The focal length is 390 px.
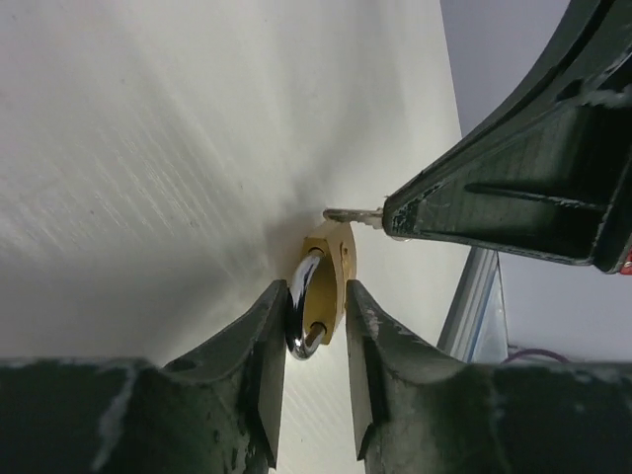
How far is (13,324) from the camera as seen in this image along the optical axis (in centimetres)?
8.6

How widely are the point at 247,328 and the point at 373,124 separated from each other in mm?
159

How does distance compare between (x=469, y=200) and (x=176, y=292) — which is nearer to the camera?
(x=176, y=292)

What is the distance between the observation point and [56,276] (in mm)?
93

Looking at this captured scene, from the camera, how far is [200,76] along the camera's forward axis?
4.86 inches

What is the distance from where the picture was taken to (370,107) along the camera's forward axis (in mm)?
215

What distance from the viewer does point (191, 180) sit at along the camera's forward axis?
4.82 inches

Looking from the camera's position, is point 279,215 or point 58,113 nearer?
point 58,113

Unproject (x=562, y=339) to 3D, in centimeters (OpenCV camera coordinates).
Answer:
(36.9, 15.8, 58.7)

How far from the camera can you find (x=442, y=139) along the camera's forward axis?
0.316 m

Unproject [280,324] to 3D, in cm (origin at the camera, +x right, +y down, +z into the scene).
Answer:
(-1.2, 2.6, 11.5)

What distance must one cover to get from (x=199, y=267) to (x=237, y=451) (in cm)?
7.2

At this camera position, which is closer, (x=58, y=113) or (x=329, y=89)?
(x=58, y=113)

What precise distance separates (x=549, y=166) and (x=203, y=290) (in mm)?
132

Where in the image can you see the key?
[353,214]

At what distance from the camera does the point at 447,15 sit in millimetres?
382

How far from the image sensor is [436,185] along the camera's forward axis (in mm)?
147

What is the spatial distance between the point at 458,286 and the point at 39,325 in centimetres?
36.8
